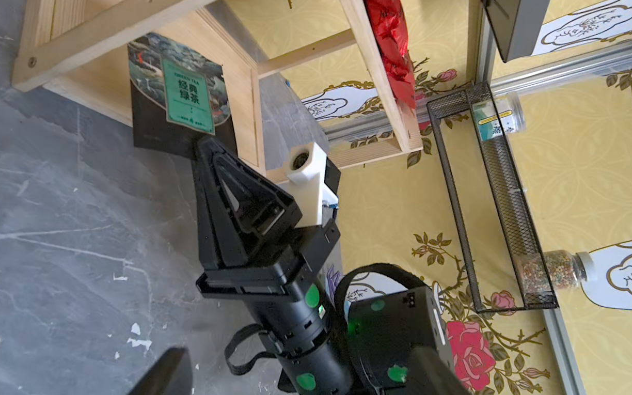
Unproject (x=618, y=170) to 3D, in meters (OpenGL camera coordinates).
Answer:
(0.625, 0.055, -0.759)

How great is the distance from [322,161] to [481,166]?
0.665 metres

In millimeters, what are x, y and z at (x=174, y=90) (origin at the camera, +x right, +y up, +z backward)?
(-100, 71, -231)

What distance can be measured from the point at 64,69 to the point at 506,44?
0.542 metres

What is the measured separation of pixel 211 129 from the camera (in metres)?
0.279

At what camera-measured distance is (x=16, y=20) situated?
20.9 cm

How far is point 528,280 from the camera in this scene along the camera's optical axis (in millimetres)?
660

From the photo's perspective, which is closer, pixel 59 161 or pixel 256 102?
pixel 59 161

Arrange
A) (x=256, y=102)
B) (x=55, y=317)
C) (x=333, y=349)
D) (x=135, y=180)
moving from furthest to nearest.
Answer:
(x=256, y=102), (x=135, y=180), (x=333, y=349), (x=55, y=317)

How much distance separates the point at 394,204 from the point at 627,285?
0.457 m

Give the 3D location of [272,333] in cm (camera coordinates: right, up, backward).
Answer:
(-3.2, -8.9, -24.9)

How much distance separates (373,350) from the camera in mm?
248

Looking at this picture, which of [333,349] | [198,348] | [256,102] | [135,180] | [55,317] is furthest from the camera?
[256,102]

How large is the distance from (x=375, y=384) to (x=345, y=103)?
709 millimetres

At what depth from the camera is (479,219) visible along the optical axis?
2.682 ft

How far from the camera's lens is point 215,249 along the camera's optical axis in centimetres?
22.6

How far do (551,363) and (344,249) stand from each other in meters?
0.460

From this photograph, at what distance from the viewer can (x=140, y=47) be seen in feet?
0.672

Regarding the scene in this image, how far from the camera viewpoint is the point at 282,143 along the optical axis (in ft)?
2.038

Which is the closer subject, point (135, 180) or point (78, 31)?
point (78, 31)

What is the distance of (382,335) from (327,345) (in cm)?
3.9

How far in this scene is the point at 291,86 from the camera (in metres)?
0.772

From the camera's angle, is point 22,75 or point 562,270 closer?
point 22,75
